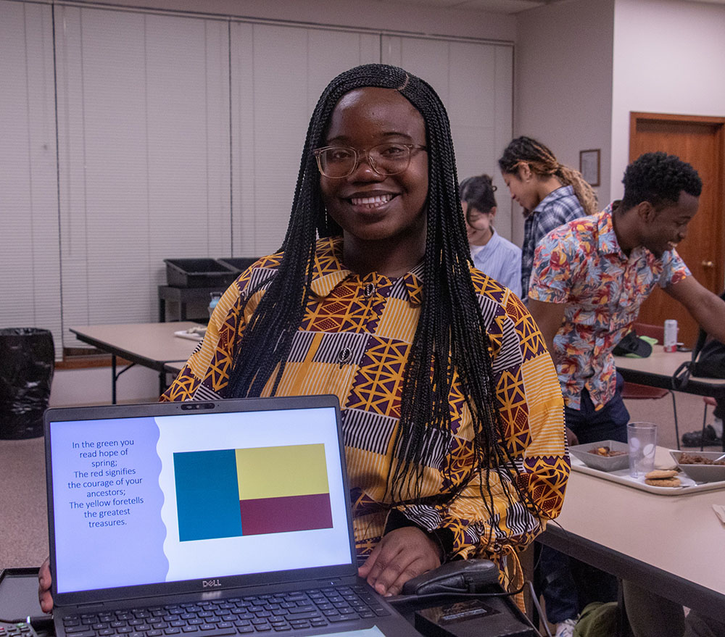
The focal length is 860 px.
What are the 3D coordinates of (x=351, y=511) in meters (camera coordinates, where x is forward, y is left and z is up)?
(1.01, 0.01, -0.23)

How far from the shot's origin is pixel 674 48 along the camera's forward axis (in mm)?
6977

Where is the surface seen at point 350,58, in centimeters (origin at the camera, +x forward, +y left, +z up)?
(730, 10, 222)

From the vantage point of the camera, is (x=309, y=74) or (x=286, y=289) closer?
(x=286, y=289)

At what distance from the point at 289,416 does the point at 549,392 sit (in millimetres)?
360

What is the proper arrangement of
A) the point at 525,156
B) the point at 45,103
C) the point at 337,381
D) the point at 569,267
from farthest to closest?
1. the point at 45,103
2. the point at 525,156
3. the point at 569,267
4. the point at 337,381

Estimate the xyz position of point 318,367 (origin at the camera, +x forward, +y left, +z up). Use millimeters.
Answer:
(1156, 59, -67)

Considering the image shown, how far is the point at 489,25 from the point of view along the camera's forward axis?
7758 millimetres

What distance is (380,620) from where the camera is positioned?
906 millimetres

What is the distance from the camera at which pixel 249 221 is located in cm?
705

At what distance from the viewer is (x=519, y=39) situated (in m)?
7.87

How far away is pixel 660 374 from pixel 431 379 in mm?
2721

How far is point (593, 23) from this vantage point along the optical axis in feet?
22.7

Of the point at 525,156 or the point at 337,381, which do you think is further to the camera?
the point at 525,156

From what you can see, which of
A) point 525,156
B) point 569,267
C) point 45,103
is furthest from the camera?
point 45,103

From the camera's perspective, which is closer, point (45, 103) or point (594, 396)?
point (594, 396)

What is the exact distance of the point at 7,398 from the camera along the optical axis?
540cm

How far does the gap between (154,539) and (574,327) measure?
2.01m

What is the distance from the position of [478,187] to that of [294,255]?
3501 millimetres

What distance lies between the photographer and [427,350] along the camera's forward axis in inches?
44.8

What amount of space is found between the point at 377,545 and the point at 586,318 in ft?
5.83

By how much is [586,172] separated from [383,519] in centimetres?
631

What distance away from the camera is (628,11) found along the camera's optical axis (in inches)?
267
